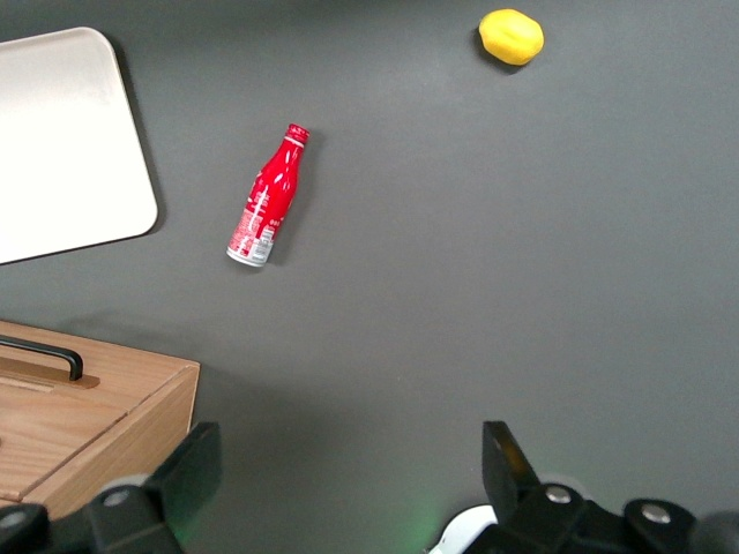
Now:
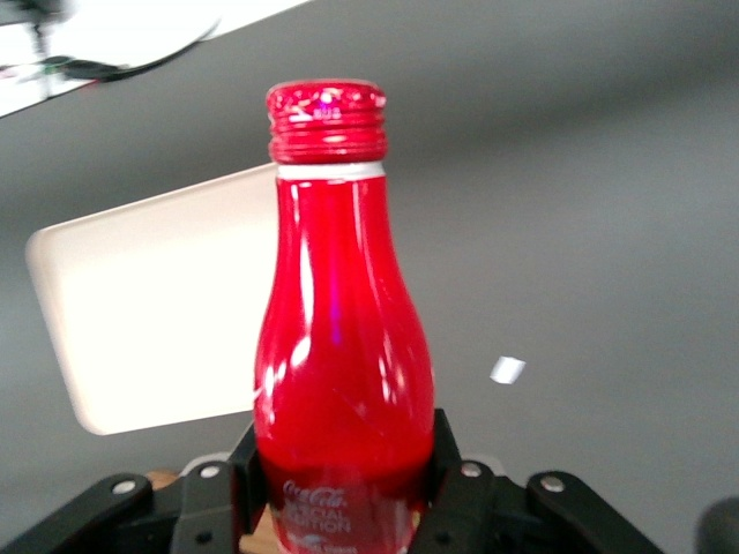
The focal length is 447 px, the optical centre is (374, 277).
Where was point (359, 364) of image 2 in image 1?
moved
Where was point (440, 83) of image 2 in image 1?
out of view
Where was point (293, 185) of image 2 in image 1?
moved
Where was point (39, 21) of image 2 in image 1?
out of view
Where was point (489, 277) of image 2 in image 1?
[243, 139]
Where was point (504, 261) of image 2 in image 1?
[254, 126]
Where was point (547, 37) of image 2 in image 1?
out of view
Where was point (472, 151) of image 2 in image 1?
[228, 37]
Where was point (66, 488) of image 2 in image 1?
out of view
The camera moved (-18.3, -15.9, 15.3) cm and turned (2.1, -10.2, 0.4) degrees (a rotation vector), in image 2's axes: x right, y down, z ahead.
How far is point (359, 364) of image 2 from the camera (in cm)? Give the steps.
Same point in image 1: it moved, so can't triangulate
Estimated depth ≈ 10.2 cm
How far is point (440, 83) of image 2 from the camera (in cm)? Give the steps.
Same point in image 1: out of view, so can't triangulate
Estimated depth ≈ 44.1 cm
